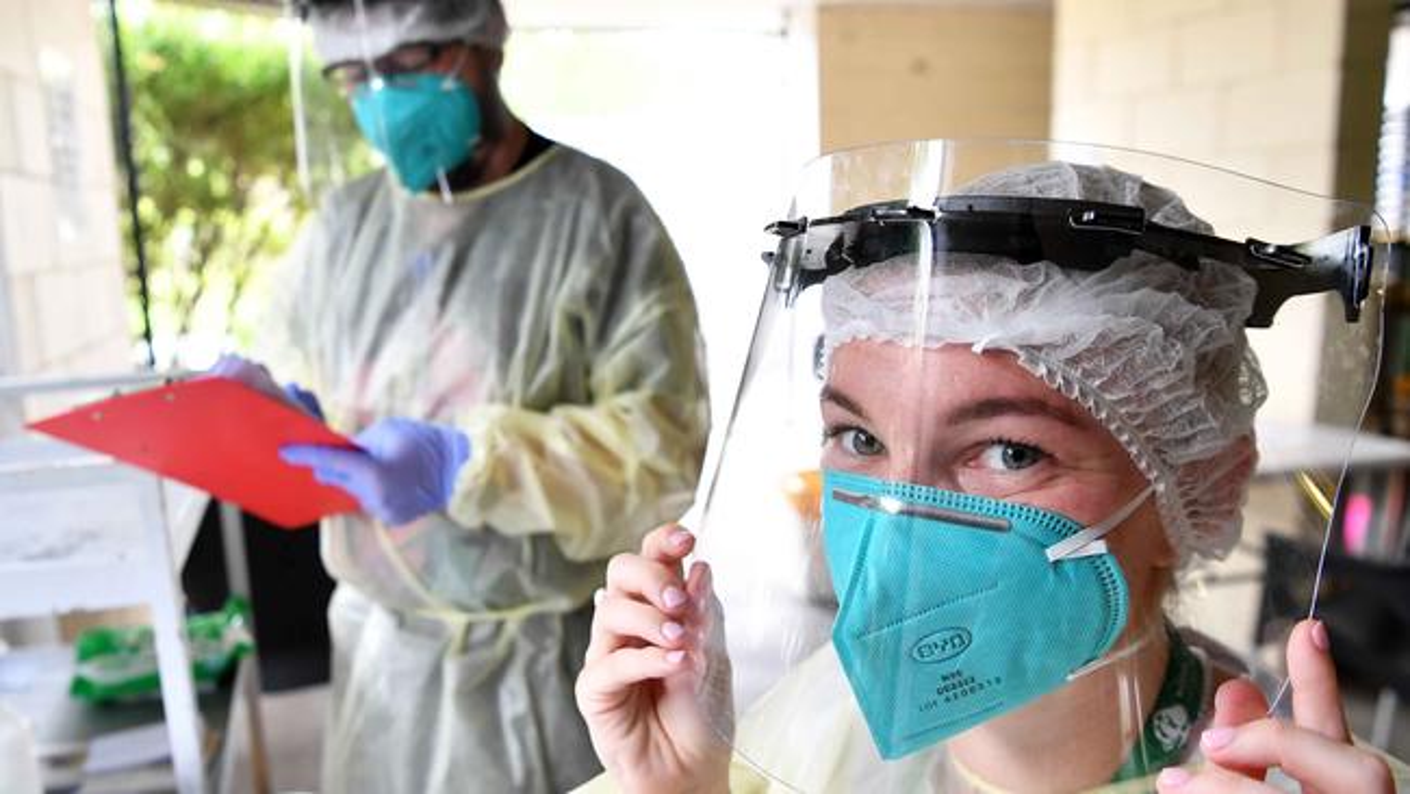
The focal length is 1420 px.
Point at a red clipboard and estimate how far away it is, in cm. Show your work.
Location: (213, 443)
Edge pixels: (35, 421), (356, 504)
Span in pixels = sqrt((356 - 35)**2 + (504 - 421)**2) = 332 px
Physical span ~ 26.0 cm
Depth = focal length * physical span / span in pixels = 1420 * 26.0 / 332 = 111.2 cm
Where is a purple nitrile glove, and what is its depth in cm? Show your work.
Location: (391, 467)
Edge pixels: (280, 456), (463, 465)
Span in pixels = sqrt((463 - 280)**2 + (465 - 456)**2) = 183 px
Physical span ~ 15.7 cm
Depth = focal length * physical span / span in pixels = 1420 * 15.7 / 183 = 121.8 cm
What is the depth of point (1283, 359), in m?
0.845
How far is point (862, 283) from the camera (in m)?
0.839
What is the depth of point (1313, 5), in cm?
158.1
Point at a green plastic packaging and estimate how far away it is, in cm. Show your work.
Location: (137, 656)
Edge pixels: (74, 675), (248, 632)
Span in pixels = sqrt((248 - 74)**2 + (675 - 632)**2) = 179 px
Physical span ~ 17.7 cm
Depth = focal length * physical span / span in pixels = 1420 * 17.7 / 179 = 140.4 cm
